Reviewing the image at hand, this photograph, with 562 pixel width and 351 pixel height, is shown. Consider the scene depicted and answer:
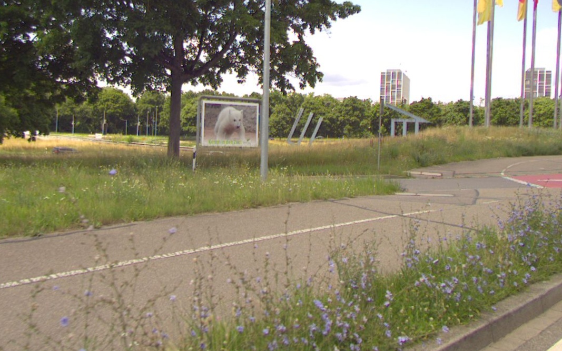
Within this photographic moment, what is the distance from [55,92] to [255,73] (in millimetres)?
14197

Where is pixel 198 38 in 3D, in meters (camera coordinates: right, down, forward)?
(-4.40, -7.03, 27.18)

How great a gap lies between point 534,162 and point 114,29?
20968 mm

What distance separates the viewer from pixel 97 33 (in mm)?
21135

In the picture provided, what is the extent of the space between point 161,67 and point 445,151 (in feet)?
46.8

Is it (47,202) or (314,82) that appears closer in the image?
(47,202)

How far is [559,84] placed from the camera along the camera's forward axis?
181 feet

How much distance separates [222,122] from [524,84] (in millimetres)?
32400

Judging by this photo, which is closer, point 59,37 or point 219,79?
point 59,37

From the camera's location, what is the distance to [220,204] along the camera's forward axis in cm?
780

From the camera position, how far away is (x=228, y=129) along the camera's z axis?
6000 centimetres

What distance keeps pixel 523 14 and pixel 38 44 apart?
50.9 m

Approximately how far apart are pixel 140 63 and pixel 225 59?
12.8ft

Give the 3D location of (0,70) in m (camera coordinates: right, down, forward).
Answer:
(-14.06, -5.04, 24.50)

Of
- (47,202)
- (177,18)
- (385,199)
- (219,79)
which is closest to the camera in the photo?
(47,202)

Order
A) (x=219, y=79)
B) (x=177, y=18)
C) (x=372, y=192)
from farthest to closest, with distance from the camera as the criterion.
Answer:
(x=219, y=79) > (x=177, y=18) > (x=372, y=192)

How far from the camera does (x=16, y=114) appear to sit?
5351cm

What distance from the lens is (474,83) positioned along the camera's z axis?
5584 cm

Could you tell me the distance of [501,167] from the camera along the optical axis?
25118mm

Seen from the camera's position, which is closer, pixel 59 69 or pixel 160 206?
pixel 160 206

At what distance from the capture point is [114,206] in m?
6.81

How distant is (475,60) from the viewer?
55634mm

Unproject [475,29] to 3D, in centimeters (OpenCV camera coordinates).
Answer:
(1980, -1452, 5546)
